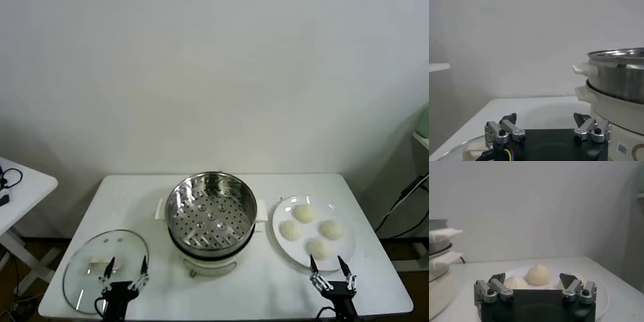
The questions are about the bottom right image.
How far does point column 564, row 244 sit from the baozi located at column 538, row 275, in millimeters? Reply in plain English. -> Roughly 298 millimetres.
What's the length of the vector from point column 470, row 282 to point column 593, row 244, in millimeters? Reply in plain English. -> About 569 millimetres.
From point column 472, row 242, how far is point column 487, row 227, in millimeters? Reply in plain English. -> About 101 millimetres, straight-line.
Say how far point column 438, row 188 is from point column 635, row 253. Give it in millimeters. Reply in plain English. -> It's about 971 millimetres.
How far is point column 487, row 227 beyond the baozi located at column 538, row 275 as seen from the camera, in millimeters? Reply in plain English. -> Just about 196 millimetres.
